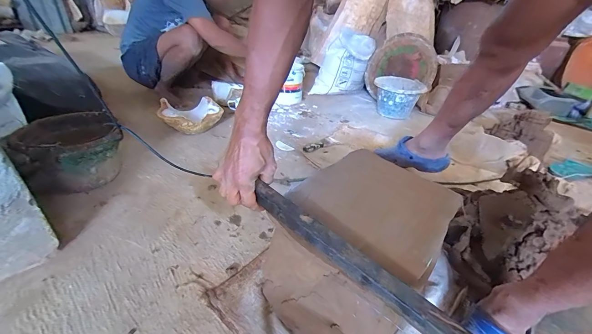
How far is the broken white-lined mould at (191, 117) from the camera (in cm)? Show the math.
Opposite edges: (156, 114), (224, 111)
Real span ≈ 29.0 cm
Span in the image = √((224 − 156)² + (114 − 111)²) = 68 px
Focal length ≈ 280 px
Distance from the camera = focal length × real span ÷ span in the image = 280 × 29.0 ÷ 68 = 119.4 cm
